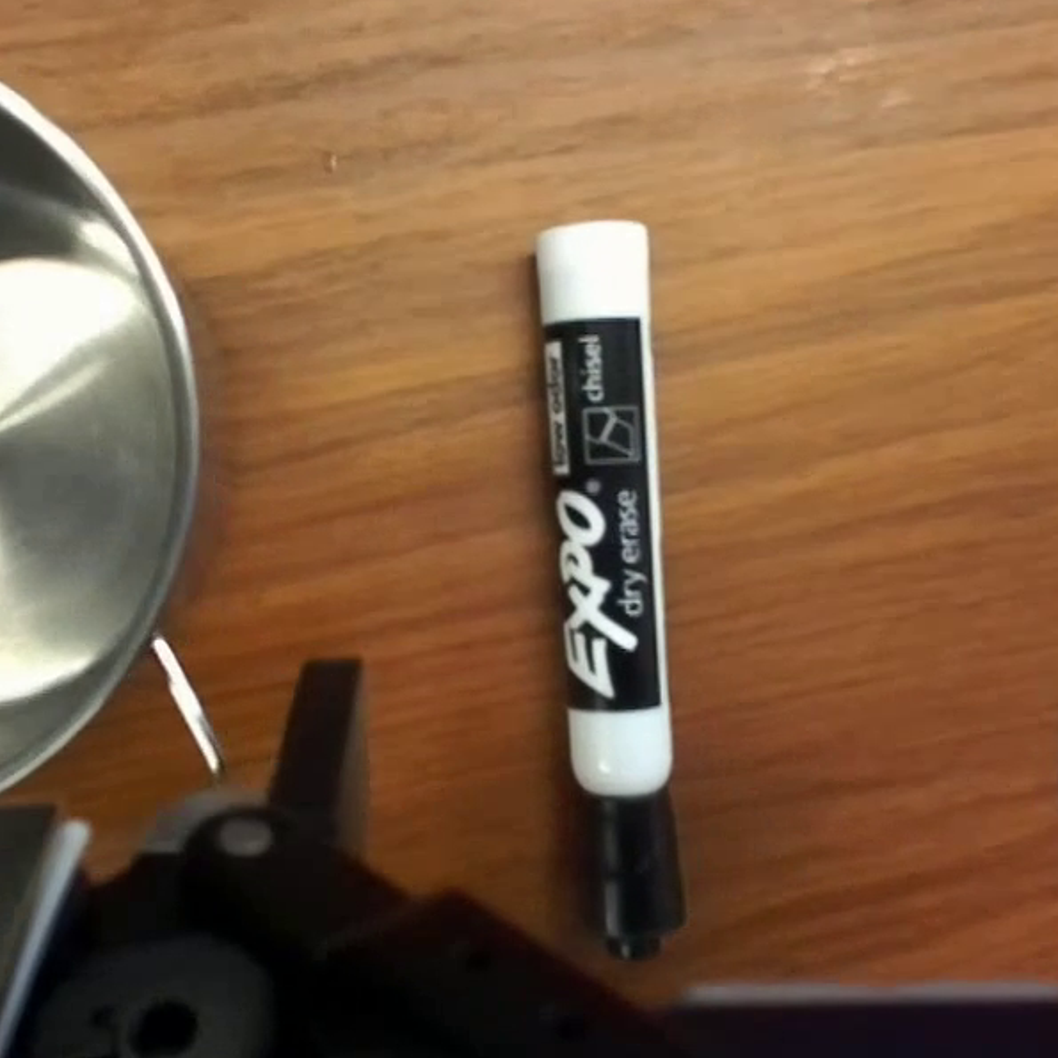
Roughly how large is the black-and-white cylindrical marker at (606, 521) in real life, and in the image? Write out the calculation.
Physical size ≈ 12.9 cm
Edges: (590, 223), (631, 957)
Size in pixels = sqrt((631 - 590)^2 + (957 - 223)^2) = 735 px
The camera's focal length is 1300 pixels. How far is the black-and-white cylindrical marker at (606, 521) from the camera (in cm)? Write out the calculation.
Distance = focal length * physical size / size in pixels = 1300 * 12.9 / 735 = 22.8 cm
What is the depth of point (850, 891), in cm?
24.7
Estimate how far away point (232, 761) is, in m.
0.24
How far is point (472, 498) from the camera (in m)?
0.24
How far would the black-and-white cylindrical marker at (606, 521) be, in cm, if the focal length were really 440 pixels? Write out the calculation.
Distance = focal length * physical size / size in pixels = 440 * 12.9 / 735 = 7.7 cm
